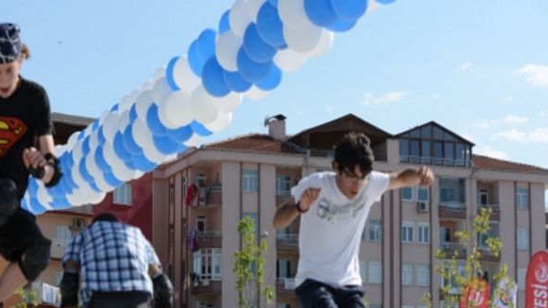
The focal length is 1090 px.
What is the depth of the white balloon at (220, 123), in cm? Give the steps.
Edges: (209, 130), (232, 112)
Actual size ~ 32.1 cm
Size in the image = sqrt((232 - 209)**2 + (130 - 112)**2) = 29 px
Depth = focal length * actual size / size in the image = 1090 * 32.1 / 29 = 1206.5 cm
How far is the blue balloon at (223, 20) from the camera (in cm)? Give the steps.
Edges: (224, 11), (225, 32)
Actual size ~ 20.8 cm
Size in the image = sqrt((225 - 224)**2 + (32 - 11)**2) = 21 px
Depth = focal length * actual size / size in the image = 1090 * 20.8 / 21 = 1079.6 cm
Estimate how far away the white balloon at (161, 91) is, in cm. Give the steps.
Edges: (168, 83), (153, 99)
Actual size ~ 24.2 cm
Size in the image = sqrt((168 - 153)**2 + (99 - 83)**2) = 22 px
Depth = focal length * actual size / size in the image = 1090 * 24.2 / 22 = 1199.0 cm
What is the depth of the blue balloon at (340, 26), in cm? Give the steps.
Edges: (327, 29), (356, 21)
Actual size ~ 27.1 cm
Size in the image = sqrt((356 - 327)**2 + (29 - 21)**2) = 30 px
Depth = focal length * actual size / size in the image = 1090 * 27.1 / 30 = 984.6 cm
